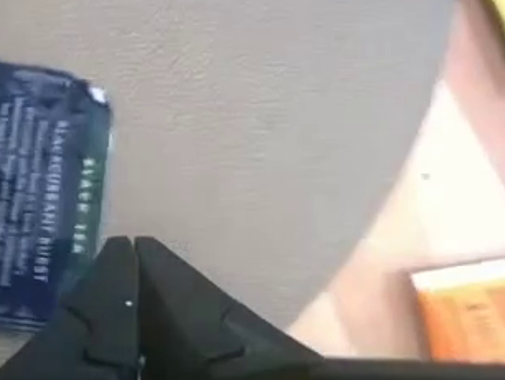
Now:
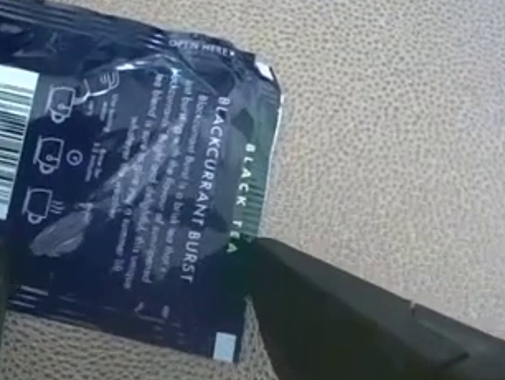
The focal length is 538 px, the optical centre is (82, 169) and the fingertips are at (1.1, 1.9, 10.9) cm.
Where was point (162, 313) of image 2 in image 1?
[20, 312]
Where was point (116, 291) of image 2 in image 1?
out of view
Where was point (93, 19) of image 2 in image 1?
out of view
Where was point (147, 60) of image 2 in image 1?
out of view
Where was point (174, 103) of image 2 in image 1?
[19, 128]
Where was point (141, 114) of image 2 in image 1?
out of view
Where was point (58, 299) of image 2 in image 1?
out of view
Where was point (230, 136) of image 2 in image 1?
[69, 153]
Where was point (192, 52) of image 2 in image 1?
[32, 82]
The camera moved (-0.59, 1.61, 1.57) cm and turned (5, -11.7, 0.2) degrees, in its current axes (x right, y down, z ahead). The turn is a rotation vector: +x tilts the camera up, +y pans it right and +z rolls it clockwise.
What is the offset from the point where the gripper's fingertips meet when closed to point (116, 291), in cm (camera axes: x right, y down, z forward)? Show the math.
Same point in image 1: out of view, so can't triangulate
Depth by eye ≈ 9.8 cm
Right of the camera = (x - centre x) · depth / focal length = (116 - 82) · 9.8 / 538 = 0.6 cm
Down from the camera = (y - centre y) · depth / focal length = (291 - 169) · 9.8 / 538 = 2.2 cm
Offset = (right, down, depth) - fingertips = (0.6, 2.2, 9.8) - (1.1, 1.9, 10.9) = (-0.5, 0.3, -1.1) cm
Is that point where the fingertips would close? yes
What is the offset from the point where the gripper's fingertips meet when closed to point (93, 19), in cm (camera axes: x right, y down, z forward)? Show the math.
Same point in image 1: out of view, so can't triangulate
Depth by eye ≈ 10.6 cm
Right of the camera = (x - centre x) · depth / focal length = (93 - 82) · 10.6 / 538 = 0.2 cm
Down from the camera = (y - centre y) · depth / focal length = (19 - 169) · 10.6 / 538 = -3.0 cm
Offset = (right, down, depth) - fingertips = (0.2, -3.0, 10.6) - (1.1, 1.9, 10.9) = (-0.9, -4.9, -0.3) cm
Is that point where the fingertips would close? no
